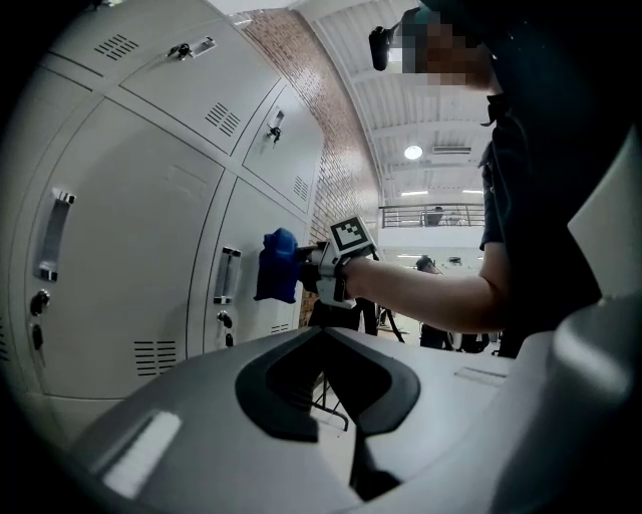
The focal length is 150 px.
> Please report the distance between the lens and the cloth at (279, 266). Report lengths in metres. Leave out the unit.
0.27
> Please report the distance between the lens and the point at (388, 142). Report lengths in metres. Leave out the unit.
3.37
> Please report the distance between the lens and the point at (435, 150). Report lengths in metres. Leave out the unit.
3.10
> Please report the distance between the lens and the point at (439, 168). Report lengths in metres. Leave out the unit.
3.42
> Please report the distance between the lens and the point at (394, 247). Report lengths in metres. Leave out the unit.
3.99
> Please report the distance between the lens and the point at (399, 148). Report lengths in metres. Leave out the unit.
3.42
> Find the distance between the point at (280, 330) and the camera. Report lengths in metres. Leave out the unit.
0.39
